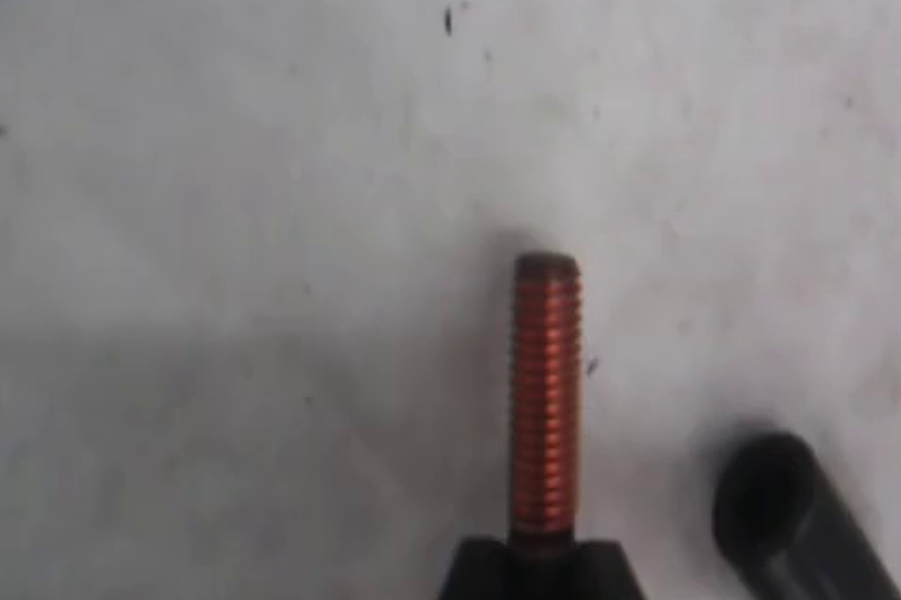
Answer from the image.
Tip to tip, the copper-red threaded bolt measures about 3.5 cm.
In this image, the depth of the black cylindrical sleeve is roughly 12.9 cm.
